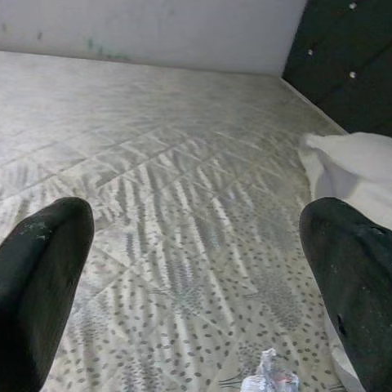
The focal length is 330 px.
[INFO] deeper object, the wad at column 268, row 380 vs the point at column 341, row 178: the point at column 341, row 178
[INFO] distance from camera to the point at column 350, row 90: 110.4 cm
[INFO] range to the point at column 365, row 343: 7.3 cm
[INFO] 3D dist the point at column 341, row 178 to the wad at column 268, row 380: 40.0 cm
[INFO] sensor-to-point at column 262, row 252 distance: 61.0 cm
